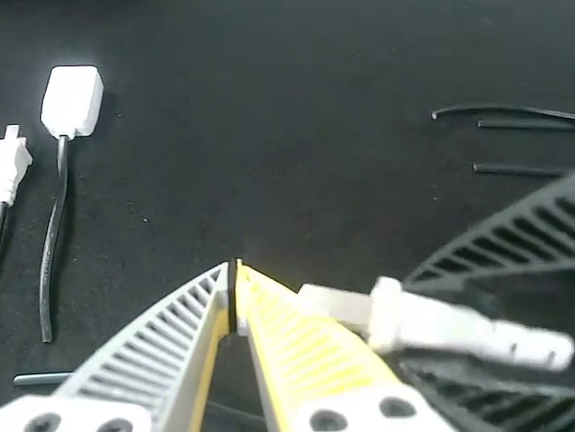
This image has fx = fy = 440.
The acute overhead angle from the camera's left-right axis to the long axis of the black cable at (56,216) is 78 degrees.
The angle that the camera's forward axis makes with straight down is 33 degrees.
